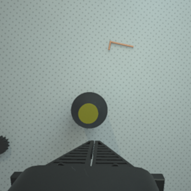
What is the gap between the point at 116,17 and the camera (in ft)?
1.36

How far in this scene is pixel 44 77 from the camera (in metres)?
0.41

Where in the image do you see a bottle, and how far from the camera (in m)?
(89,110), 0.241 m

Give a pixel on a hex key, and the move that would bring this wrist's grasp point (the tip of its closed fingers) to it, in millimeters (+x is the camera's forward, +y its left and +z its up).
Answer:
[119,43], offset (251, -63, 181)

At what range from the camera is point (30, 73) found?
414mm

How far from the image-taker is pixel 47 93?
16.31 inches

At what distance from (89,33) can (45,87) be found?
0.18 meters

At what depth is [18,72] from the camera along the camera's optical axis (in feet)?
1.36

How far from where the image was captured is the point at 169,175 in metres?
0.42

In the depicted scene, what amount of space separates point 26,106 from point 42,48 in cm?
15.2

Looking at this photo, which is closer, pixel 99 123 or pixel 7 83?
pixel 99 123

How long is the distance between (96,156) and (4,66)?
1.268ft

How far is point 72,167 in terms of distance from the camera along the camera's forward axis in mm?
93

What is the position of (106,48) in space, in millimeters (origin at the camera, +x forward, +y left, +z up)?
(414, -30, 124)

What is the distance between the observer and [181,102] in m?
0.41

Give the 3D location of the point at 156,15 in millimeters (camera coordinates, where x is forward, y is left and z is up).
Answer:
(413, -164, 214)

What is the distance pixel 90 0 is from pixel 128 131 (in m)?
0.36
